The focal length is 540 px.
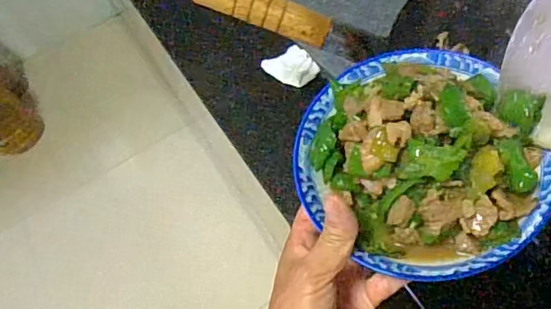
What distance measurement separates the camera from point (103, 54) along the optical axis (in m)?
2.056

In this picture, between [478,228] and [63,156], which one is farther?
[63,156]

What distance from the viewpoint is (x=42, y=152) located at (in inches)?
73.86

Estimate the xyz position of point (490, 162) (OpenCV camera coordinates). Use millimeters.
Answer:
(135, 5, 323)

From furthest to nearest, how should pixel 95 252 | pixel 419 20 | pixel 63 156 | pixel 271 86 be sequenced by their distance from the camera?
pixel 63 156
pixel 95 252
pixel 271 86
pixel 419 20

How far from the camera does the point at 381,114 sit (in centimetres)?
34.9

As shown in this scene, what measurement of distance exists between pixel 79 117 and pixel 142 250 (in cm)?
53.5

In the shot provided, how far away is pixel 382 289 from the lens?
13.80 inches

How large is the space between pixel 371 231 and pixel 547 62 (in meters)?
0.158

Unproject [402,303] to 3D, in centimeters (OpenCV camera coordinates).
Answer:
(12.5, 14.5, 52.3)

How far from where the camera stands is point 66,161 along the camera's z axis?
1.929 m

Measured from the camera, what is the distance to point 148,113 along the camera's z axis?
2.186 m

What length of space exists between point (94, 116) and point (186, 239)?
1.886ft

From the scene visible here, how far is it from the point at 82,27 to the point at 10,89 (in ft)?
1.140

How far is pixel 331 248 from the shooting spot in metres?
0.324

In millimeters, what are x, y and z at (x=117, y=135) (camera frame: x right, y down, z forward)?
(-570, -75, 2082)

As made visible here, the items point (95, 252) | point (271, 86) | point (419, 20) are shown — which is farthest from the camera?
point (95, 252)

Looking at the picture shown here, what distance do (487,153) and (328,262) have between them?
121 mm

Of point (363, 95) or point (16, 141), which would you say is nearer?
point (363, 95)

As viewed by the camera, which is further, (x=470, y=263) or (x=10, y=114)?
(x=10, y=114)

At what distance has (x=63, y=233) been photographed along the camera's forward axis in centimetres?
172.9

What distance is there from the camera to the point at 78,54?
6.529ft

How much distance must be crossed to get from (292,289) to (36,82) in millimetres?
1763
